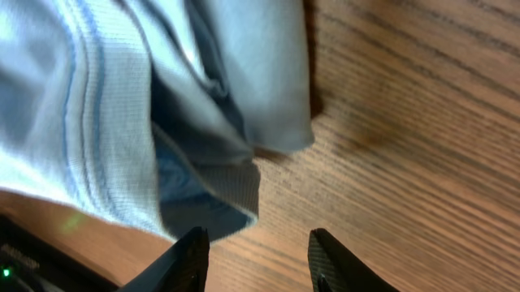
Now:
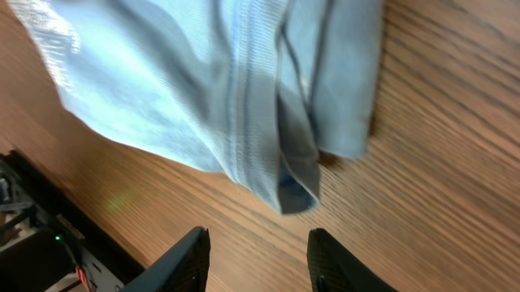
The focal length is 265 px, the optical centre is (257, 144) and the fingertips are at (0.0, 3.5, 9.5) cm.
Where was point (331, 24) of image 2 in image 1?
out of view
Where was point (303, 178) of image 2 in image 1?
[227, 187]
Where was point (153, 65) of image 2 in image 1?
out of view
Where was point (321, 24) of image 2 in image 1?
out of view
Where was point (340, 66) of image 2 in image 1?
[239, 17]
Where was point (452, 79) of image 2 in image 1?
[421, 15]
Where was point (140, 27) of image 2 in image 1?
out of view
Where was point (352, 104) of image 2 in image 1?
[275, 75]
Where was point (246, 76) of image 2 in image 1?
[98, 59]
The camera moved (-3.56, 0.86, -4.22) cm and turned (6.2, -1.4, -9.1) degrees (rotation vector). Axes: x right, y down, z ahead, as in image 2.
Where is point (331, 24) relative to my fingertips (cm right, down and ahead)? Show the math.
In image 1: out of view, so can't triangulate
Depth by eye ≈ 11.5 cm
Right of the camera = (x − centre x) × depth ÷ focal length = (331 − 257) × 11.5 ÷ 265 = 3.2 cm
Down from the camera = (y − centre y) × depth ÷ focal length = (24 − 144) × 11.5 ÷ 265 = -5.2 cm
From the fingertips = (right, down, depth) − fingertips = (3.2, -5.2, 11.5) − (0.0, 3.5, 9.5) = (3.2, -8.7, 2.0) cm
Is that point where the fingertips would close? no
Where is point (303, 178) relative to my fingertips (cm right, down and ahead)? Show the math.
In image 1: (227, 187)
Lens distortion: small
With the camera's turn undone = (227, 187) rotated by (-6.2, 1.4, 9.1) degrees = (224, 212)
Parallax in x = 224 − 303 = -79 px
Pixels from centre = 224 − 257 = -33 px
Depth = (focal length × move right − pixels from centre × move ahead) ÷ parallax = (265 × (-3.56) − (-33) × (-4.22)) ÷ (-79) = (-943.4 − 139.26) ÷ (-79) = -1082.66 ÷ (-79) = 13.7 cm
Right of the camera = (x − centre x) × depth ÷ focal length = (303 − 257) × 13.7 ÷ 265 = 2.4 cm
Down from the camera = (y − centre y) × depth ÷ focal length = (178 − 144) × 13.7 ÷ 265 = 1.8 cm
From the fingertips = (right, down, depth) − fingertips = (2.4, 1.8, 13.7) − (0.0, 3.5, 9.5) = (2.4, -1.7, 4.2) cm
Is that point where the fingertips would close? no
